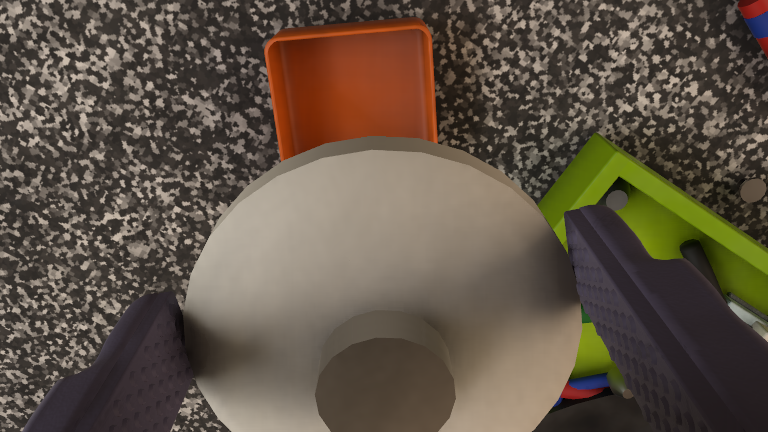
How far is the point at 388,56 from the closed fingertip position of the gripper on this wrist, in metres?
0.352

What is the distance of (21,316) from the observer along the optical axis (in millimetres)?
563

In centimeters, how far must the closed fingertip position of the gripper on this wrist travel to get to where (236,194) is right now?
38.9

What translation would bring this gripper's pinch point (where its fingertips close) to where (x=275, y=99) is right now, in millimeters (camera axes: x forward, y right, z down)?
(292, -71, -95)

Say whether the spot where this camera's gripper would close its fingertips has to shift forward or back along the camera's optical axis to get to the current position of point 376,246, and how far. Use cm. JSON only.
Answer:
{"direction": "back", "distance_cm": 2.1}

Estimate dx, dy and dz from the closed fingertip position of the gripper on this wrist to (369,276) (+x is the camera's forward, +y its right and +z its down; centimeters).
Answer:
(-1.9, 0.0, -0.4)

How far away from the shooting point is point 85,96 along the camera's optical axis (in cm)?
49.1

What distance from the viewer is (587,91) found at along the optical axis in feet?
1.618

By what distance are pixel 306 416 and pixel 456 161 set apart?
0.065 meters

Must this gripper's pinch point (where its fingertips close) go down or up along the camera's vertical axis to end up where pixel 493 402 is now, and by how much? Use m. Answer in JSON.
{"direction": "down", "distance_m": 0.025}

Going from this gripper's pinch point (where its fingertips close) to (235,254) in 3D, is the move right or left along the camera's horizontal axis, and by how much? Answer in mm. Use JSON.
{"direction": "left", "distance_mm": 28}

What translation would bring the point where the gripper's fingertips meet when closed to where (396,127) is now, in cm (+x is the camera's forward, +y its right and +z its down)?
(34.7, 1.2, -8.4)

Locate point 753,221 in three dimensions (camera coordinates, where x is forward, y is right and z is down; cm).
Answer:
(53.6, 30.0, 0.4)

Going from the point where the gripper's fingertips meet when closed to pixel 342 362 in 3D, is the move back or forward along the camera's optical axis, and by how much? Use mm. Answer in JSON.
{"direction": "back", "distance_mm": 24}

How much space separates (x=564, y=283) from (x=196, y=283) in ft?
0.259

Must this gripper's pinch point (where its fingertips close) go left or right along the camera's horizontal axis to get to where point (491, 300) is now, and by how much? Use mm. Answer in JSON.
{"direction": "right", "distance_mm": 25}

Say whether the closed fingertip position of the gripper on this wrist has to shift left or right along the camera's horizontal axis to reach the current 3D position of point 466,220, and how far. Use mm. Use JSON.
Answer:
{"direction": "right", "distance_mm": 19}

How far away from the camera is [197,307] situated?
14.2cm

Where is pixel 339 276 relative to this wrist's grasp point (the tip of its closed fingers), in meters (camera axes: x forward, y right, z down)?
(-0.019, -0.007, -0.004)

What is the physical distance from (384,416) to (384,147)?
0.054m
